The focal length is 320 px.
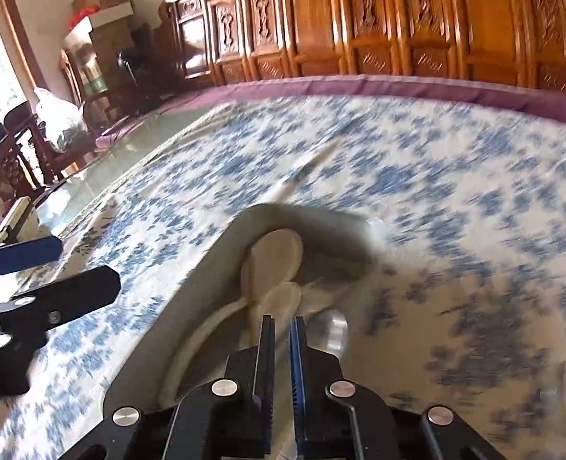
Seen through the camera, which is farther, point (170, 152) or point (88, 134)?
point (88, 134)

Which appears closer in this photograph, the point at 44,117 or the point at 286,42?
the point at 286,42

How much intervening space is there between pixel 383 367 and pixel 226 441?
0.154 meters

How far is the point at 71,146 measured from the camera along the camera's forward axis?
1440mm

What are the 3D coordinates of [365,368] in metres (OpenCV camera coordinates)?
(0.055, 0.092, 0.190)

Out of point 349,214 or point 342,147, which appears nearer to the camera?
point 349,214

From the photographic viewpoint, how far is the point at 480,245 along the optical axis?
241 mm

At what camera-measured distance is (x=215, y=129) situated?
24.03 inches

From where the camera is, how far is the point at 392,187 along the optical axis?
331mm

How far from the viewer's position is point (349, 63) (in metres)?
1.119

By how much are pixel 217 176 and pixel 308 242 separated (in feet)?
0.755

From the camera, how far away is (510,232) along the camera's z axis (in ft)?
0.791

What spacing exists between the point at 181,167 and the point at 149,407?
0.402m

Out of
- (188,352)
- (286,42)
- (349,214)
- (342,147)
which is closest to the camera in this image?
(188,352)

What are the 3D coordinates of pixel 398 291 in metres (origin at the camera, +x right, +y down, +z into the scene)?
(0.090, 0.047, 0.230)

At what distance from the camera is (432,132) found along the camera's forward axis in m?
0.410

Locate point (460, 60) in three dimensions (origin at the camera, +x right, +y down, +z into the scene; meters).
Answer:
(0.634, -0.619, 0.880)

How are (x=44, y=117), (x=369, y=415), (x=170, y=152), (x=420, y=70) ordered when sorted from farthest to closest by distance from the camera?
(x=44, y=117) → (x=420, y=70) → (x=170, y=152) → (x=369, y=415)

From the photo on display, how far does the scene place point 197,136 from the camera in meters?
0.605

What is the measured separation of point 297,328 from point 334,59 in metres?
1.285

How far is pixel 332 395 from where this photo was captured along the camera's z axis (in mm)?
74

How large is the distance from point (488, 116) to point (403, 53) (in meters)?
0.737

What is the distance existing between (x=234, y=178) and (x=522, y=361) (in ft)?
1.277
